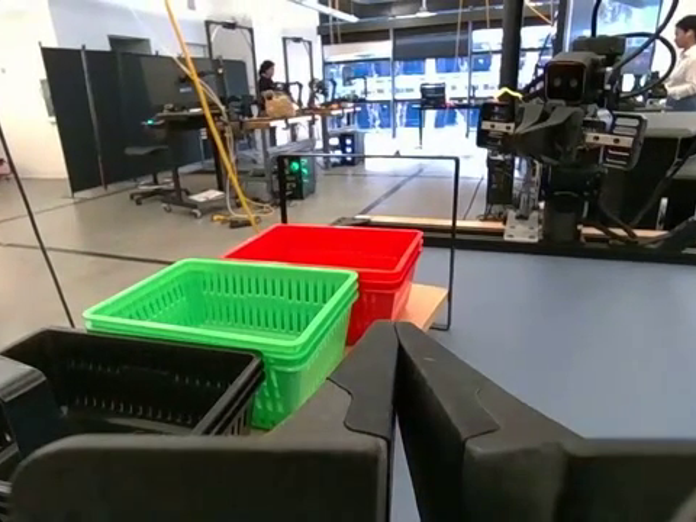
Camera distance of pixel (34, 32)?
4.63 m
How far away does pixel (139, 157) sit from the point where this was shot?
4.83 m
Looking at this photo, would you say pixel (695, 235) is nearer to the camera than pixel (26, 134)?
yes
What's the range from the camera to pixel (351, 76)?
5.06 m
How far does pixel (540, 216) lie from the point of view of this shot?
0.78 m
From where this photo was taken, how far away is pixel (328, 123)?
5.31 m
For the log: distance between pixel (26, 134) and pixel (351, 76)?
3.57 m
